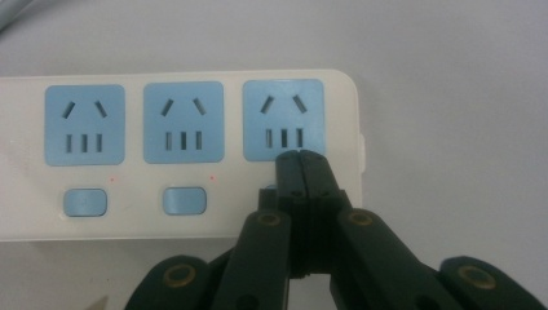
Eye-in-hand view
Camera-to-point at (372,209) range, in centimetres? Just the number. 14.6
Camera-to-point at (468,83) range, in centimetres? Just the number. 14.9
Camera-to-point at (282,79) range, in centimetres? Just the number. 11.9
